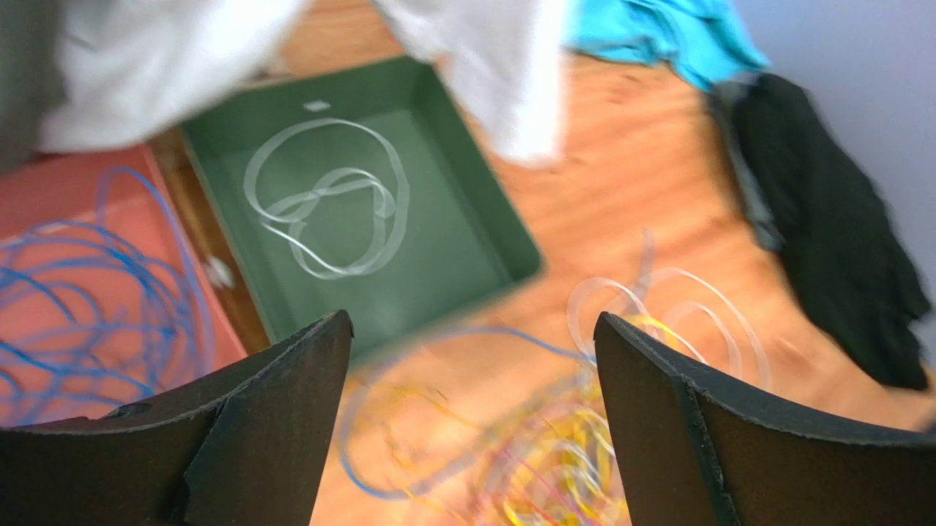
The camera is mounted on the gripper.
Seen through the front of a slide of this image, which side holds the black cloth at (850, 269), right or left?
Right.
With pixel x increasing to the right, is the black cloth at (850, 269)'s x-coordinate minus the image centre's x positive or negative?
Positive.
